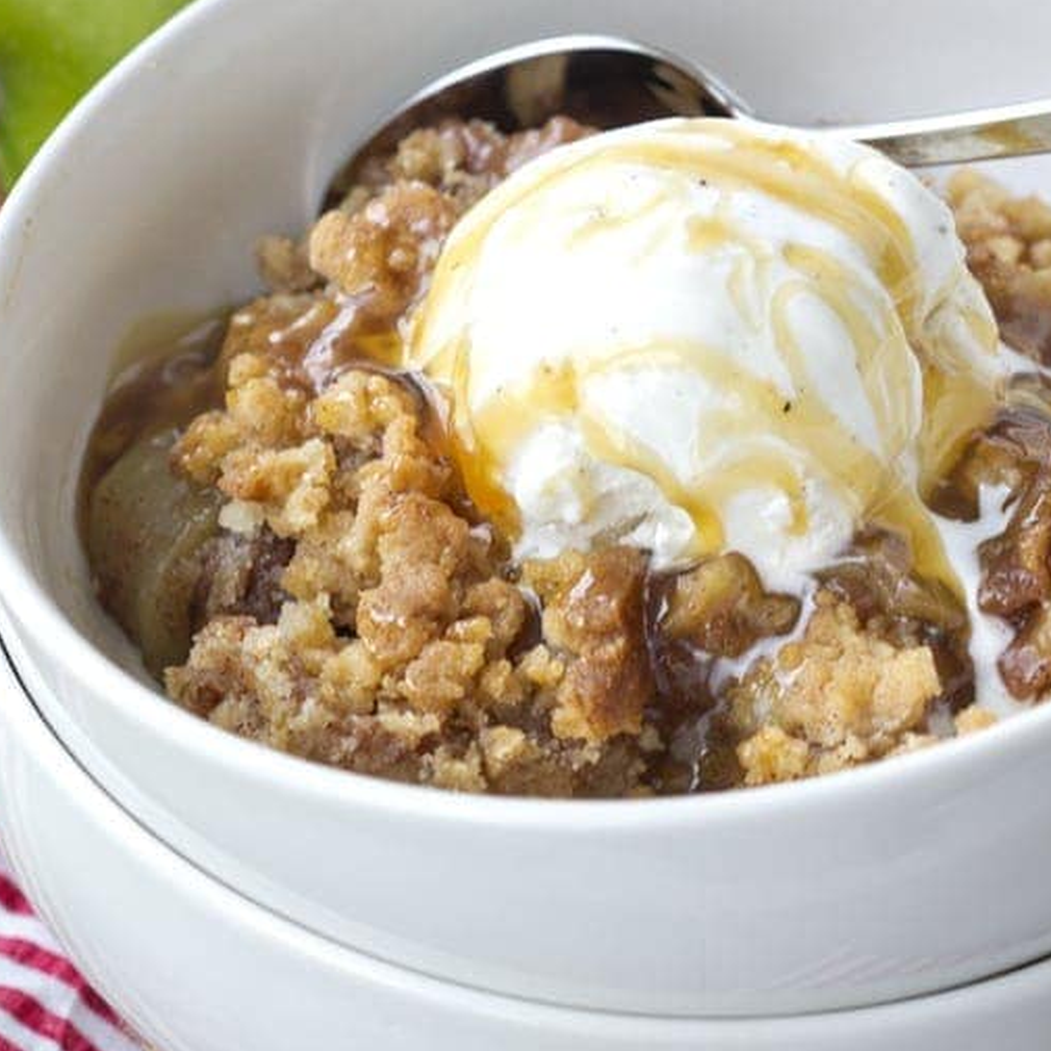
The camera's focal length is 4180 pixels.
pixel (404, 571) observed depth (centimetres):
38.8
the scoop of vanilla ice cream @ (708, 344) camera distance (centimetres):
39.2
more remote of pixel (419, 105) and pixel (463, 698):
pixel (419, 105)
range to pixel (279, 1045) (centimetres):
38.0
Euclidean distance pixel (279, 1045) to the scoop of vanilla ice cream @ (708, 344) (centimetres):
7.6
